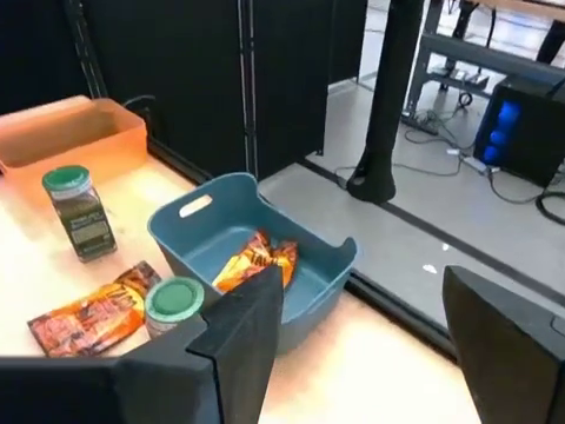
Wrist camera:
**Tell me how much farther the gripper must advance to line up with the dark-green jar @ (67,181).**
Something like 28.0 cm.

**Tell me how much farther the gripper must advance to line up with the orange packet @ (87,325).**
Something like 21.1 cm.

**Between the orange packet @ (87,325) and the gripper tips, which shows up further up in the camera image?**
In the camera image, the gripper tips appear further up.

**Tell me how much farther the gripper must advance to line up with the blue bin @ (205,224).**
Something like 33.5 cm.

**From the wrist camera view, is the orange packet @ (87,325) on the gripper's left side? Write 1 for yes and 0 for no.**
1

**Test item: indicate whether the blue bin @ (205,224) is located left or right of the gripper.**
I'm going with left.

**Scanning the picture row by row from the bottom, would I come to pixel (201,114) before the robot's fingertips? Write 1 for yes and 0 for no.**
0.

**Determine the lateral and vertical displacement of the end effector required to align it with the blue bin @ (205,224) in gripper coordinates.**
To center the blue bin @ (205,224) on the tool axis, the gripper moves 16.1 cm to the left and 12.0 cm down.

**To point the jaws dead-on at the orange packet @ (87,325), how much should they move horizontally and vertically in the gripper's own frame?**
Aligning the claw with the orange packet @ (87,325) in the tool frame takes 24.7 cm to the left and 17.7 cm down.

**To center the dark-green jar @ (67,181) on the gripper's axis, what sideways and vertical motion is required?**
You'd move 28.0 cm to the left and 5.0 cm down.

